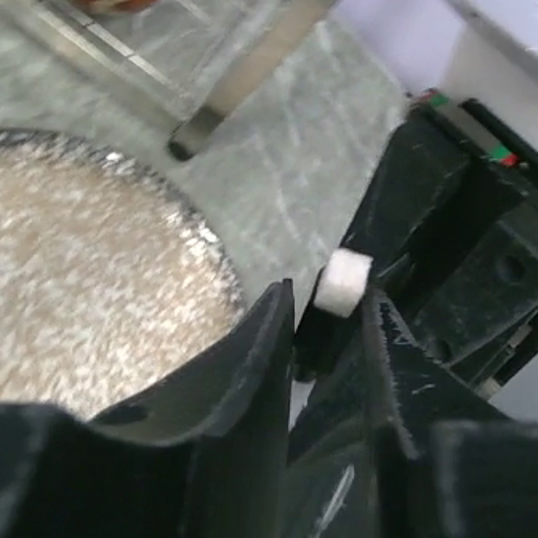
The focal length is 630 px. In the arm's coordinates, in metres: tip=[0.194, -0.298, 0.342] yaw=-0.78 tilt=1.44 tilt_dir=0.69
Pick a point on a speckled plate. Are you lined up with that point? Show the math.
Speckled plate: pixel (29, 266)
Going straight down, the gripper lands at: (24, 465)
Error right in the picture: about -0.028 m
Error up in the picture: about 0.121 m
Picture right, in the arm's axes = (cos(yaw), sin(yaw)) = (cos(-0.78), sin(-0.78)) = (0.711, -0.703)
Picture up, in the arm's axes = (-sin(yaw), cos(yaw)) = (0.703, 0.711)
Move = error right * picture right + error up * picture up = -0.028 * (0.711, -0.703) + 0.121 * (0.703, 0.711) = (0.065, 0.106) m
Goal = tip + move = (0.194, -0.298) + (0.065, 0.106) = (0.259, -0.192) m
Distance to move = sqrt(0.065^2 + 0.106^2) = 0.124 m
Lined up (within 0.02 m)? 0.124 >= 0.02, so no
